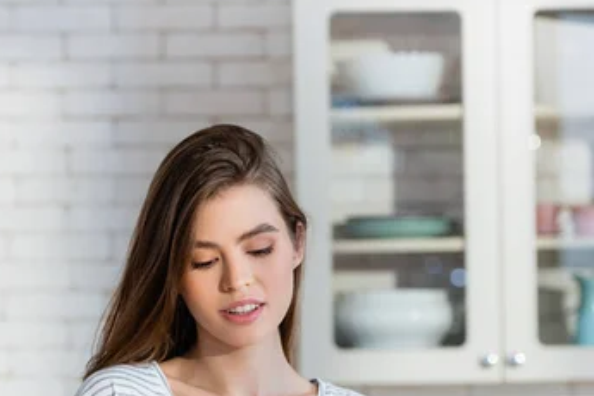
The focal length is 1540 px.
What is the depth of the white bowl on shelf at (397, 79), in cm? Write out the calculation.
Opposite edges: (338, 76), (443, 76)
True size: about 24.4 cm
Size in pixels = 443 - 338 = 105 px
Depth = focal length * true size / size in pixels = 1540 * 24.4 / 105 = 357.9 cm
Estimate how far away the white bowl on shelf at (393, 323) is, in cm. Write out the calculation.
Opposite edges: (333, 318), (453, 318)
True size: about 27.9 cm
Size in pixels = 453 - 333 = 120 px
Depth = focal length * true size / size in pixels = 1540 * 27.9 / 120 = 358.1 cm
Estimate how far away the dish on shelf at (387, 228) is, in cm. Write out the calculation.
Opposite edges: (335, 228), (454, 225)
True size: about 27.9 cm
Size in pixels = sqrt((454 - 335)^2 + (228 - 225)^2) = 119 px
Depth = focal length * true size / size in pixels = 1540 * 27.9 / 119 = 361.1 cm
